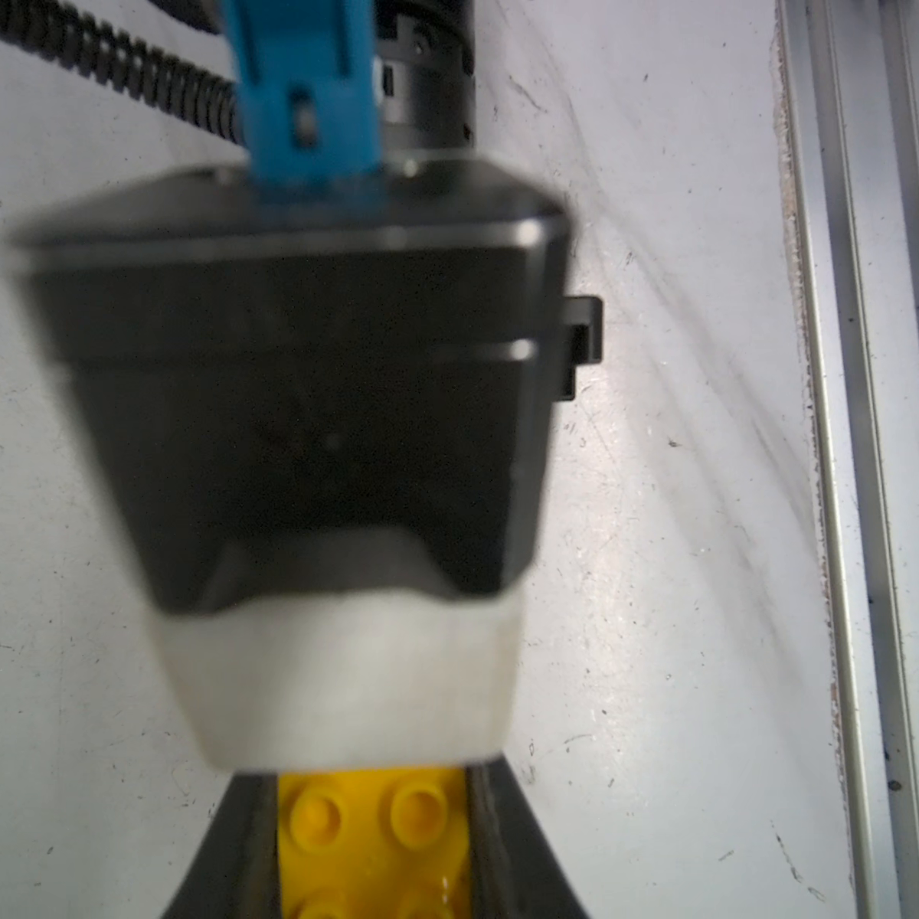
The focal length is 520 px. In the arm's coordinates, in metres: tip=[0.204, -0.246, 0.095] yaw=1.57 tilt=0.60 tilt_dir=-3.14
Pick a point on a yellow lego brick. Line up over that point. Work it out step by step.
Yellow lego brick: at (372, 831)
Going straight down, the gripper lands at: (385, 753)
Offset right in the picture ≈ -0.002 m
Offset up in the picture ≈ -0.007 m
Picture right, in the arm's axes = (cos(yaw), sin(yaw)) = (cos(1.57), sin(1.57)) = (0.001, 1.000)
Picture up, in the arm's axes = (-sin(yaw), cos(yaw)) = (-1.000, 0.001)
Move = offset right × picture right + offset up × picture up = -0.002 × (0.001, 1.000) + (-0.007) × (-1.000, 0.001) = (0.007, -0.002) m
Target = tip + move = (0.204, -0.246) + (0.007, -0.002) = (0.211, -0.248) m
Distance to move = √(0.007² + (-0.002)²) = 0.007 m
Lined up before moving (within 0.02 m)? 0.007 < 0.02, so yes
